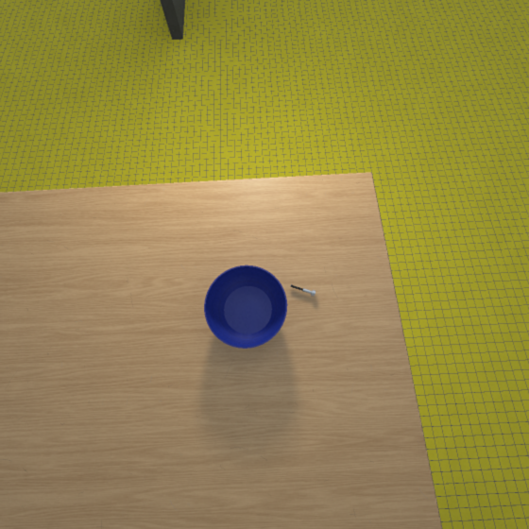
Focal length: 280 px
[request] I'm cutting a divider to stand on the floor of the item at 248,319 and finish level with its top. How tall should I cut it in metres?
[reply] About 0.044 m
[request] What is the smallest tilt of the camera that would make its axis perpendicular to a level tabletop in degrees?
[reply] About 18 degrees
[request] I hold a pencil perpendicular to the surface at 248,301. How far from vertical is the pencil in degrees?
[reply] About 0 degrees
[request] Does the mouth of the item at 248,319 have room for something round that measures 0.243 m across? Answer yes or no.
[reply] No
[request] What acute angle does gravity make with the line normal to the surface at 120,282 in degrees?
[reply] About 0 degrees
